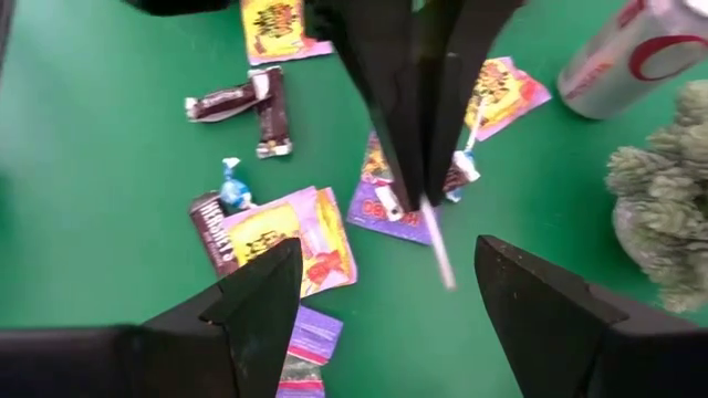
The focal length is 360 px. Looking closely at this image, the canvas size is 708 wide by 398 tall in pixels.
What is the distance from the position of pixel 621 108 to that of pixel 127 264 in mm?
433

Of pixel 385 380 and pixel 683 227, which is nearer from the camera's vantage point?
pixel 683 227

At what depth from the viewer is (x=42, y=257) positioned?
0.978 ft

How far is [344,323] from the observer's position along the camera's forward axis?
284mm

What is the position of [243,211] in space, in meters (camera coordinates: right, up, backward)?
(-0.087, -0.012, -0.291)

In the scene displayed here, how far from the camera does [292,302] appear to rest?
93 millimetres

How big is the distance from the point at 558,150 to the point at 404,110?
265 millimetres

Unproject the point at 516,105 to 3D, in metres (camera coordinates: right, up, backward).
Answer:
(0.146, 0.081, -0.320)

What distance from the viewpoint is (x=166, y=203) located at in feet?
1.016

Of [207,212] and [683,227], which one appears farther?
[207,212]

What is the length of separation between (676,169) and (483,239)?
0.627 ft

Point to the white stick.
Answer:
(441,249)

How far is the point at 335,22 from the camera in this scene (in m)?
0.118

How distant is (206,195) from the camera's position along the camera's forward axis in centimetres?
30.4

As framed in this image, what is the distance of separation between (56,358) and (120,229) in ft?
1.039

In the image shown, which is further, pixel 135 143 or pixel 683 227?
pixel 135 143

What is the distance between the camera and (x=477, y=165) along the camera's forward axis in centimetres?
31.8

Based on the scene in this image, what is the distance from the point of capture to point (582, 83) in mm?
301
